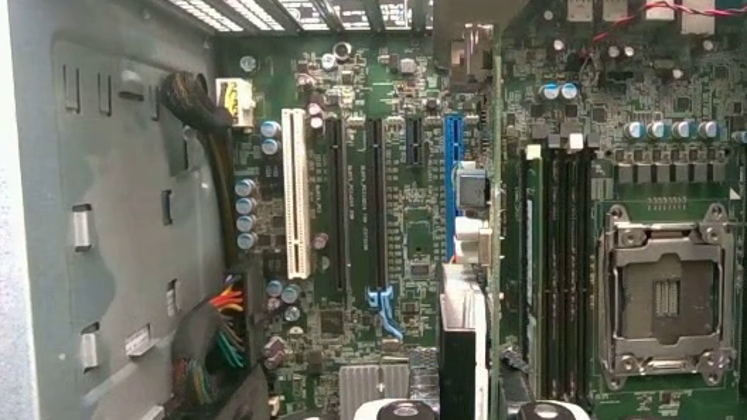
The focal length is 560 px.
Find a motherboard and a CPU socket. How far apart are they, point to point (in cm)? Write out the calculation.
Motherboard: pixel (659, 146), depth ≈ 29.8 cm
CPU socket: pixel (665, 273), depth ≈ 30.2 cm
Difference across the image ≈ 6.9 cm
Depth difference = 30.2 - 29.8 = 0.4 cm
Total distance = √(difference across the image² + depth difference²) = √(6.9² + 0.4²) = 6.9 cm
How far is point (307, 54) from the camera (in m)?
0.287
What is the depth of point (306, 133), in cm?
28.6
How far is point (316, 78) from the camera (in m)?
0.288
